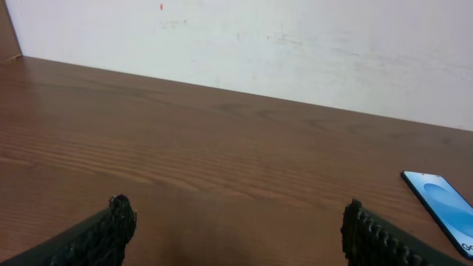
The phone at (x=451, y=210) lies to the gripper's right.
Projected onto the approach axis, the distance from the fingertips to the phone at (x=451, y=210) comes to 193mm.
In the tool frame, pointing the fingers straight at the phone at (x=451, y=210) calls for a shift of 312mm right and 183mm down.
